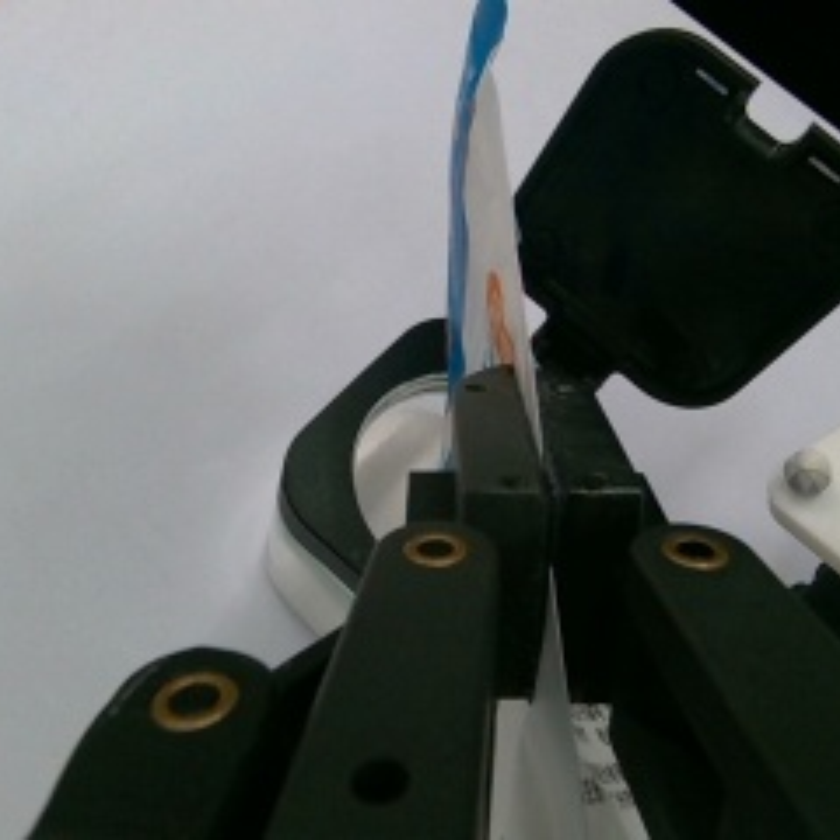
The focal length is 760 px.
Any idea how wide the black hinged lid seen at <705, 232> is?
Roughly 0.072 meters.

